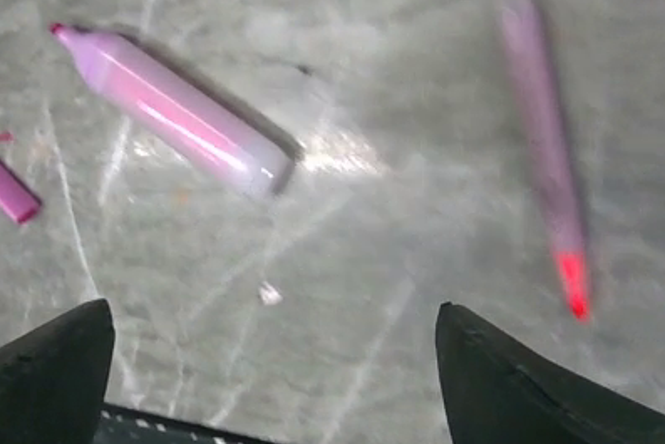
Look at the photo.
Sweeping a sheet leftward across the whole view, which ends up covered last: the lilac pen cap @ x=19, y=203 or the pale pink plastic pen @ x=211, y=136?
Answer:
the lilac pen cap
If the pale pink plastic pen @ x=211, y=136 and the lilac pen cap @ x=19, y=203 are sorted by x with reverse=True, which ends up last, the pale pink plastic pen @ x=211, y=136 or the lilac pen cap @ x=19, y=203?
Answer:
the lilac pen cap
If the picture were flipped upside down, would the pale pink plastic pen @ x=211, y=136 be above the lilac pen cap @ x=19, y=203?
Answer:
no
